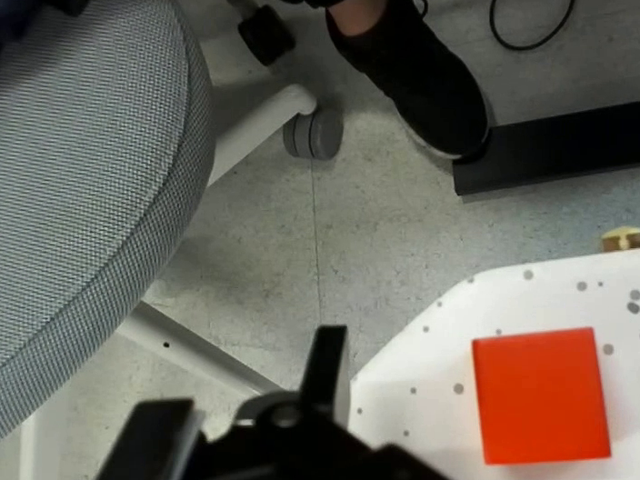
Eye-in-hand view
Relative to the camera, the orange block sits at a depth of 161 mm.
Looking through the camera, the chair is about 357 mm away.
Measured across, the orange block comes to 30 mm.
